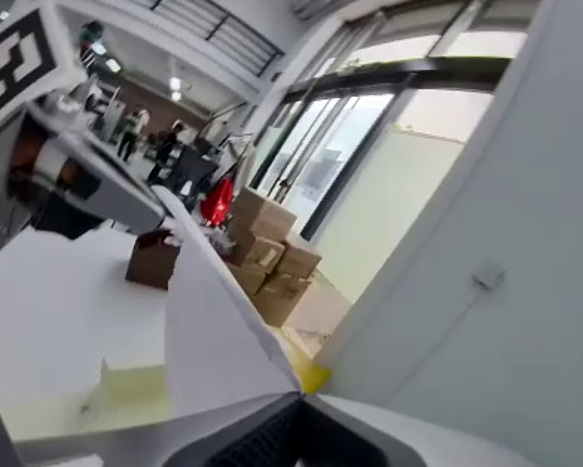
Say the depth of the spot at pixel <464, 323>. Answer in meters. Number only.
0.6
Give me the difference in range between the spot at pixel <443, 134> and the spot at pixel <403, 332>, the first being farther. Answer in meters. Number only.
0.6
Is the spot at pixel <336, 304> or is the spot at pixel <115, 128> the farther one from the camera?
spot at pixel <115, 128>
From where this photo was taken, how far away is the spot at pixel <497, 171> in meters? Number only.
0.7
